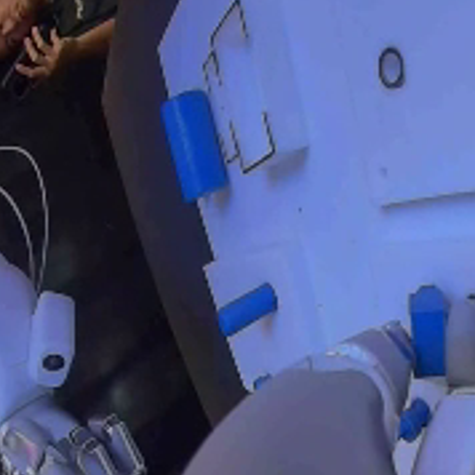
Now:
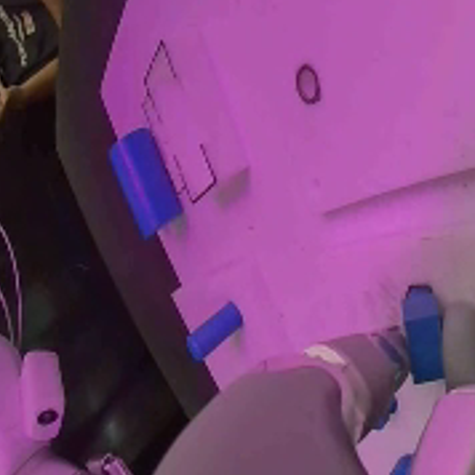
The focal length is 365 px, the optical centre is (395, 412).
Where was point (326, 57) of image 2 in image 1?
[416, 44]
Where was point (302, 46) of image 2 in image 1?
[391, 29]
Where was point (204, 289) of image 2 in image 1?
[239, 266]
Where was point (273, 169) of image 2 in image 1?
[336, 152]
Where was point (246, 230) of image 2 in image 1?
[295, 212]
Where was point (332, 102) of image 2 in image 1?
[414, 91]
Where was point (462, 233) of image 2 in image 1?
out of view
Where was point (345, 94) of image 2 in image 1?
[430, 85]
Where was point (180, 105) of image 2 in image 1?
[246, 68]
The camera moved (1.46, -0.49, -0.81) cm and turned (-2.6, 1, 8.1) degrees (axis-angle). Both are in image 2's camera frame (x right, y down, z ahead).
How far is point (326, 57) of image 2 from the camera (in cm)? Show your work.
Match in image 1: (416, 44)
Lens distortion: too large to triangulate
Depth ≈ 10.1 cm
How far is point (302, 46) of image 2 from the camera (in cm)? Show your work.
Match in image 1: (391, 29)
Lens distortion: too large to triangulate
Depth ≈ 10.3 cm
